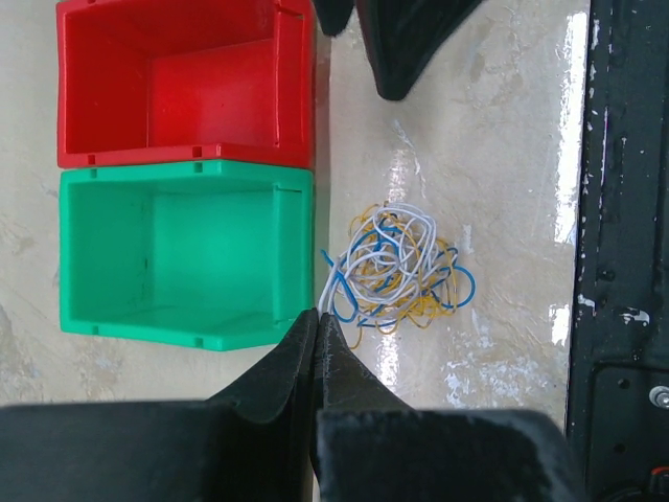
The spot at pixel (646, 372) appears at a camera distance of 9.7 inches.
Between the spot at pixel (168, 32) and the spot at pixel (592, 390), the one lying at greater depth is the spot at pixel (168, 32).
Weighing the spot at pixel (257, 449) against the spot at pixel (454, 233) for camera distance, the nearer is the spot at pixel (257, 449).
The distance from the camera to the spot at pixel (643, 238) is 9.7 inches.
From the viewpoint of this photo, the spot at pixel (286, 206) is 11.0 inches away.
